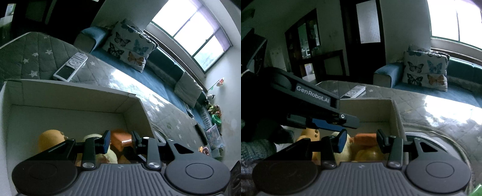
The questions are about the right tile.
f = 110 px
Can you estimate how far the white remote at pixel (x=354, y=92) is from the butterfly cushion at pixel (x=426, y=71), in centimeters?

about 117.7 cm

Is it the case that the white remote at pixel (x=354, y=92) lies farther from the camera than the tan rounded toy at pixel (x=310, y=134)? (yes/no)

yes

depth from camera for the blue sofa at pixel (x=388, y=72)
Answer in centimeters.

about 111.8 cm

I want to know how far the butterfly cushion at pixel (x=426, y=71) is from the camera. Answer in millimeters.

about 1185 mm

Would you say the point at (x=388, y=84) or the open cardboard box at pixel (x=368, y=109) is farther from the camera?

the point at (x=388, y=84)

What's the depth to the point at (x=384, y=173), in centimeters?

about 4.9 cm

